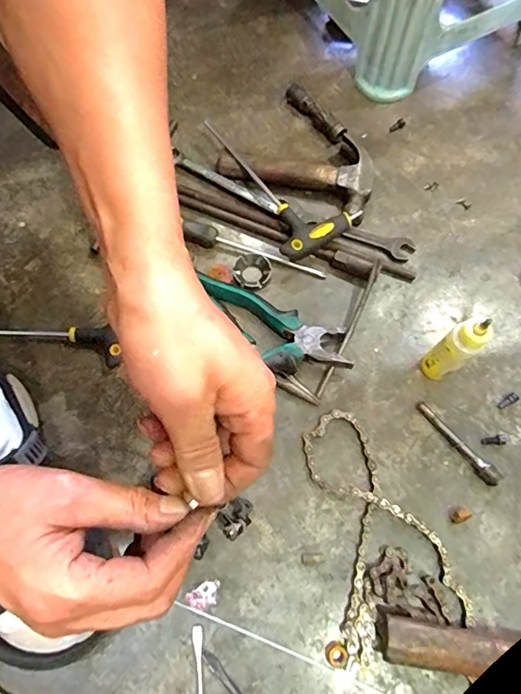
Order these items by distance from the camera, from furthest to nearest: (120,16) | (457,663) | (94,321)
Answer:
(94,321) > (457,663) > (120,16)

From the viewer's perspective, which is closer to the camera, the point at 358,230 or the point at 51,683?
the point at 51,683

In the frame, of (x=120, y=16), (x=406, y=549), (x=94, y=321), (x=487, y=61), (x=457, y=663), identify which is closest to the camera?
(x=120, y=16)

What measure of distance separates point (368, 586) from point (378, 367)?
0.655ft

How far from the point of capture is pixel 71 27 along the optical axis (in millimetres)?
237

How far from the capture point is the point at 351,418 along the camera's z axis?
467 millimetres

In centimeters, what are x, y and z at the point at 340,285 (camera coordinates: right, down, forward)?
(8.6, -6.5, 52.3)

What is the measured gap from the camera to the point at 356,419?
0.469 metres

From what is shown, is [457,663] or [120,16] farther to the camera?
[457,663]

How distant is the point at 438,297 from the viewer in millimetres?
522

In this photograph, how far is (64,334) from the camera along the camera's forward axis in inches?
19.51

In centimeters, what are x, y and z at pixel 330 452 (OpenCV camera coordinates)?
(6.6, 9.9, 46.0)

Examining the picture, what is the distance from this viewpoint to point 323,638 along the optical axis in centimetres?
40.4

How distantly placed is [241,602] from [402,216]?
43.1 centimetres

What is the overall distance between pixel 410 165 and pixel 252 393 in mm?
453

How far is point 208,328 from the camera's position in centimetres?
24.5

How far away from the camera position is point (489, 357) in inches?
19.45

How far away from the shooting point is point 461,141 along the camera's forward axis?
0.600 meters

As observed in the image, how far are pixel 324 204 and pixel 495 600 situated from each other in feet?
1.389

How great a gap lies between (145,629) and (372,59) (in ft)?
2.143

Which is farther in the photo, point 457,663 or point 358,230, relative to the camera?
point 358,230

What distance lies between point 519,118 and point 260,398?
1.879 feet

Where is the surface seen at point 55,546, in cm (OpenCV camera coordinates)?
(-9.7, 9.4, 23.1)
